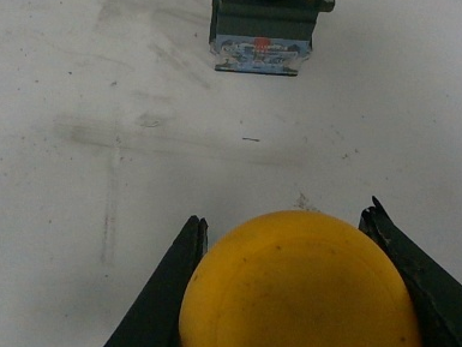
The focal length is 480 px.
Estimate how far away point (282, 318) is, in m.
0.068
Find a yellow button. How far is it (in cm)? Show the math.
Location: (295, 310)
Edges: (182, 304), (410, 304)
Size in the image = 410 - 182 = 228 px
Physical size ≈ 3.5 cm
Distance = focal length × physical size / size in the image = 480 × 3.5 / 228 = 7.4 cm
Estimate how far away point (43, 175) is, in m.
0.161
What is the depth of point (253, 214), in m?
0.160
